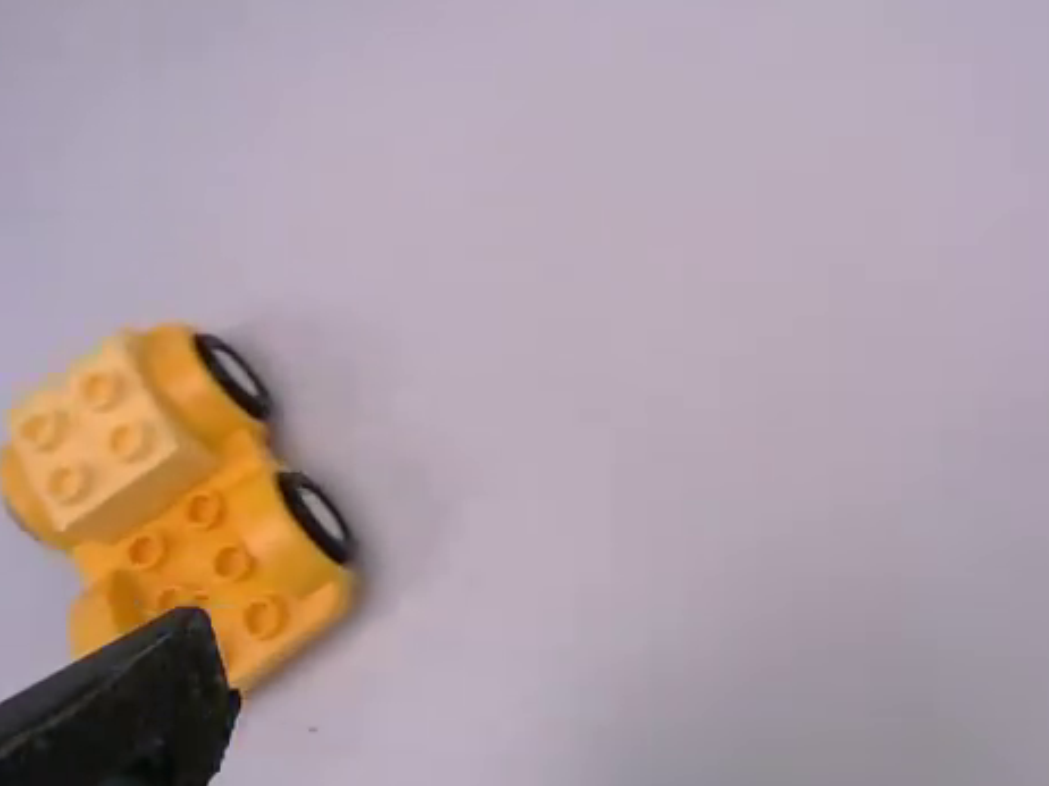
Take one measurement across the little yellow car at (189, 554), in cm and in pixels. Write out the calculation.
Actual span ≈ 9.0 cm
Endpoints: (74, 361), (265, 680)
Span in pixels = √((265 - 74)² + (680 - 361)²) = 372 px
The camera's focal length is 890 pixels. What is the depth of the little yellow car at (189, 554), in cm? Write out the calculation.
Distance = focal length · actual span / span in pixels = 890 · 9.0 / 372 = 21.5 cm
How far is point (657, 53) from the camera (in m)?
0.28
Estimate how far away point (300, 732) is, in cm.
21.5
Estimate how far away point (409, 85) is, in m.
0.29
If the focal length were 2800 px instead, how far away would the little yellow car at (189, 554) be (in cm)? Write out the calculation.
Distance = focal length · actual span / span in pixels = 2800 · 9.0 / 372 = 67.7 cm
